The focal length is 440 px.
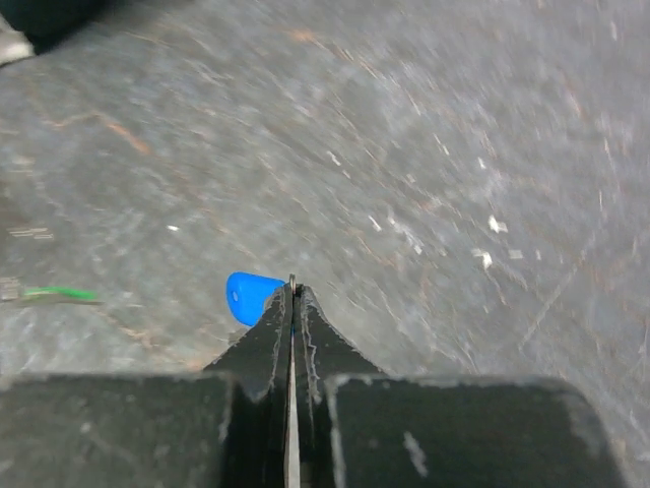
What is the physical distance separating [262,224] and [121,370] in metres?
0.139

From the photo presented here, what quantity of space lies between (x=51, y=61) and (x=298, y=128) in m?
0.282

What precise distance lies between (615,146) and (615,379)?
0.490 ft

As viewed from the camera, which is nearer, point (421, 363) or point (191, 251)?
point (421, 363)

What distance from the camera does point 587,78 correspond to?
31.9cm

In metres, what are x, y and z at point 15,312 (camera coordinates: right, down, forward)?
(-0.236, 0.052, 0.318)

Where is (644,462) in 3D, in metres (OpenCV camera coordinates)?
(0.161, 0.110, 0.230)

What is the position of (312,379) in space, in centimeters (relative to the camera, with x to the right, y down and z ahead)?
(-0.2, 2.3, 7.4)

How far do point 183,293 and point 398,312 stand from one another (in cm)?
14.8

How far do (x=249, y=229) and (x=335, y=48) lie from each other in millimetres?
174

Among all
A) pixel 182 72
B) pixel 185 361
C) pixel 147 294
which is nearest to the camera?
pixel 185 361

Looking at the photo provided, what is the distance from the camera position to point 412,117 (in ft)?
1.081

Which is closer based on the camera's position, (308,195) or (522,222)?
(522,222)

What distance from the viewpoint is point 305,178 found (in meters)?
0.324

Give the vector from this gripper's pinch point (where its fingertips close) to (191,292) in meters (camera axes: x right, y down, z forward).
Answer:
(-0.083, 0.017, 0.153)

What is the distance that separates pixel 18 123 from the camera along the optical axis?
0.396 meters

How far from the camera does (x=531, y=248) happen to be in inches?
11.01

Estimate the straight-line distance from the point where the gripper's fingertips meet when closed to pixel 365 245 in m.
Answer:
0.153

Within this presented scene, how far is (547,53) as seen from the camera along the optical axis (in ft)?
1.091

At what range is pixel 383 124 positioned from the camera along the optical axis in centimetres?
33.1

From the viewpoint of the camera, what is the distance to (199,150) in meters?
0.349

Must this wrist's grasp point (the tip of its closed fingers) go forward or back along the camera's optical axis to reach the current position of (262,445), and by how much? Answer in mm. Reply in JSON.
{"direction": "back", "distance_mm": 98}

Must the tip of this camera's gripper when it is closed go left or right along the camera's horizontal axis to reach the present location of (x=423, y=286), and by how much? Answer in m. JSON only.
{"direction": "right", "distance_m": 0.072}

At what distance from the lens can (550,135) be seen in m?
0.307

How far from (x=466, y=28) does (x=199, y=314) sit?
300 millimetres

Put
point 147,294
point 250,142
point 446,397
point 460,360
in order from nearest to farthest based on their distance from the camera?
point 446,397
point 460,360
point 147,294
point 250,142

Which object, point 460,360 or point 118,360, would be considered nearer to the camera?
point 460,360
